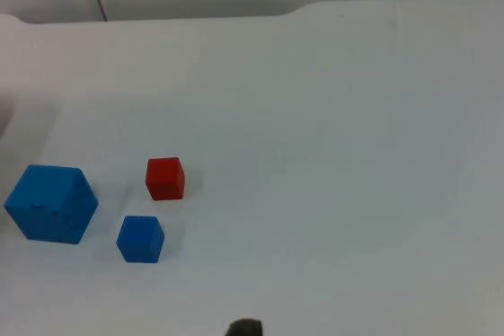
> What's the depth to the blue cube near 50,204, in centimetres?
46
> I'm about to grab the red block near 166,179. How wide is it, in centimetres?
4
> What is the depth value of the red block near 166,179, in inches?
20
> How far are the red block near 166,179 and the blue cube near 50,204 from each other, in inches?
4
